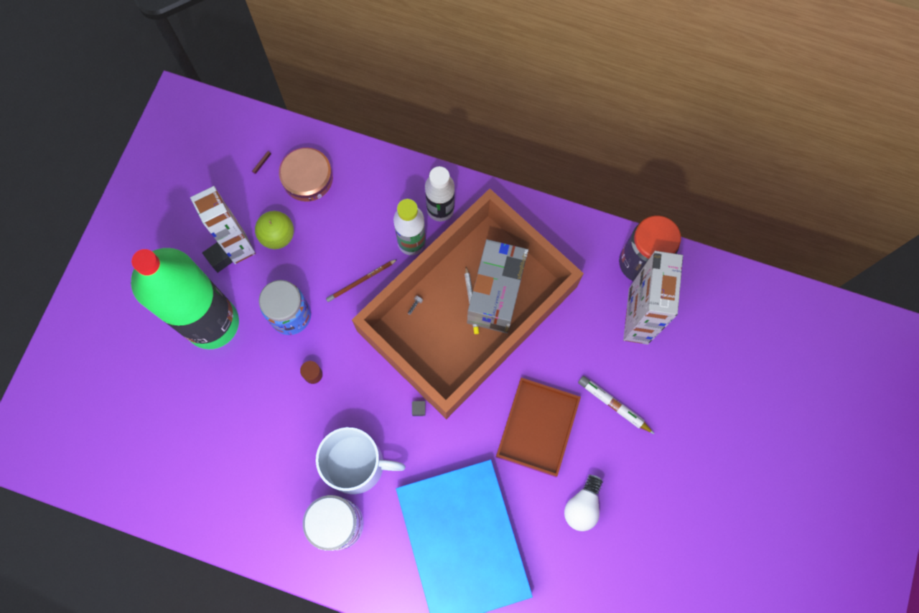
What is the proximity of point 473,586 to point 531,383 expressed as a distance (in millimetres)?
312

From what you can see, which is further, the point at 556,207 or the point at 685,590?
the point at 556,207

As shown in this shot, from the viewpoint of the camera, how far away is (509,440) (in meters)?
1.316

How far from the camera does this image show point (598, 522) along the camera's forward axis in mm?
1288

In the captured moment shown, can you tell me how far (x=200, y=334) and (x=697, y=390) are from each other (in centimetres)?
76.3

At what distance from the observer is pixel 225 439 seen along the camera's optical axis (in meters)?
1.316

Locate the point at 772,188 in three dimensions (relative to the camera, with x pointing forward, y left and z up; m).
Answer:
(1.727, -0.631, 0.238)

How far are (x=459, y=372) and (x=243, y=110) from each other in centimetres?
58.6

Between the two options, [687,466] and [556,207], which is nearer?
[687,466]

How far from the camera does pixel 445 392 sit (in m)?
1.335

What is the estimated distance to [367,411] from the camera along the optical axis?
132.9cm

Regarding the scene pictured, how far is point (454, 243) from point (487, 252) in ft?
0.279

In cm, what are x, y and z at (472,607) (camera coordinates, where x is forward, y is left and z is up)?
(121.6, -1.9, -42.7)

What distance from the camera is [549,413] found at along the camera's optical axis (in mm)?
1328

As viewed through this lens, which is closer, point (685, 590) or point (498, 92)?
point (685, 590)

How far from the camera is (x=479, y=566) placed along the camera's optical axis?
1231 mm

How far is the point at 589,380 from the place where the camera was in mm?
1334
